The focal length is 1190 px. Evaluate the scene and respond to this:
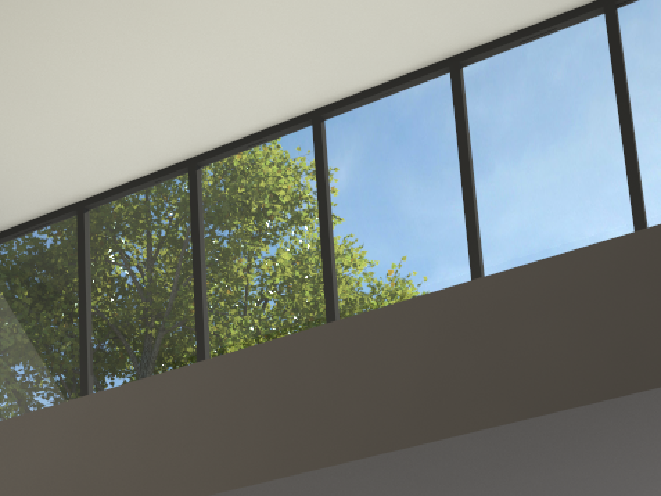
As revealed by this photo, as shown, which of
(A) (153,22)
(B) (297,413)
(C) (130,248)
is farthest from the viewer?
(C) (130,248)

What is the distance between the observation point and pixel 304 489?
13.3 ft

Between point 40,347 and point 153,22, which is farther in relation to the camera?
point 40,347

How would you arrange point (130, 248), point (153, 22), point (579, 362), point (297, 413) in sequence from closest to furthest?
point (579, 362)
point (297, 413)
point (153, 22)
point (130, 248)

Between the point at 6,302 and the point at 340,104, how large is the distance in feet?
8.51

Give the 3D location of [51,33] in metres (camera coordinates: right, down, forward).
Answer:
(-1.47, -1.07, 6.91)

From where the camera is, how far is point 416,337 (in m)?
3.92

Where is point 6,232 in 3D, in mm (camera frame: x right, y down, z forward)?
(-2189, -95, 8447)

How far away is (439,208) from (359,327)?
298cm

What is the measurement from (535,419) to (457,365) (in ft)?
1.05

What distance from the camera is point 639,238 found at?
3715 mm

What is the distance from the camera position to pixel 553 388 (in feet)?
11.9

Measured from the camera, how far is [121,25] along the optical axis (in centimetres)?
689

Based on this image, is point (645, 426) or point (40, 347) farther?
point (40, 347)

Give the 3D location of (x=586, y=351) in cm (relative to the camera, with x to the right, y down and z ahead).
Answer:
(76, 30, 363)

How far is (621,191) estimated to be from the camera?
21.2 ft

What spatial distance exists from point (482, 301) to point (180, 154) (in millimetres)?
4317

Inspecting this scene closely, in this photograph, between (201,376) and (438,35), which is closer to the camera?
(201,376)

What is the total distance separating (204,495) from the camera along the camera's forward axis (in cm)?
404

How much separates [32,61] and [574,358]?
4.35m

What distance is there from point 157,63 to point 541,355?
4.02m

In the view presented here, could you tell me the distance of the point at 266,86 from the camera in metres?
7.40

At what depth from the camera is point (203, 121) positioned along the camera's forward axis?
7625 mm
